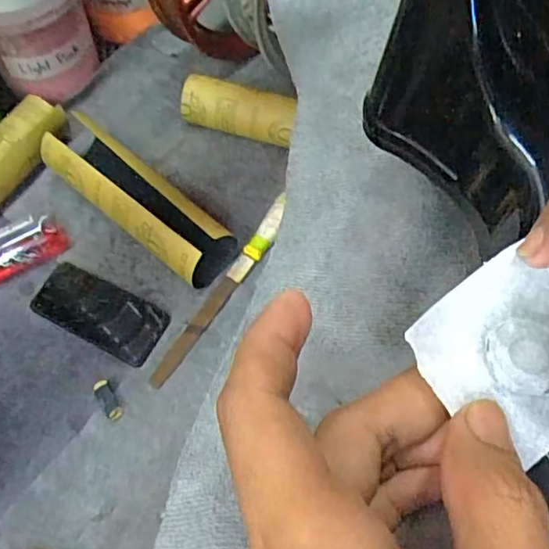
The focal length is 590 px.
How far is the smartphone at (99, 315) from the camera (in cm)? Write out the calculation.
Edge pixels: (44, 282), (157, 343)
Physical size parallel to the image plane ≈ 16.0 cm
Apparent size = √((157 − 44)² + (343 − 282)²) = 128 px
Depth = focal length × physical size / apparent size = 590 × 16.0 / 128 = 73.8 cm
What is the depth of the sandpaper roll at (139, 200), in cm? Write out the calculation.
Edge pixels: (46, 133), (219, 275)
Physical size parallel to the image plane ≈ 28.7 cm
Apparent size = √((219 − 46)² + (275 − 133)²) = 224 px
Depth = focal length × physical size / apparent size = 590 × 28.7 / 224 = 75.6 cm
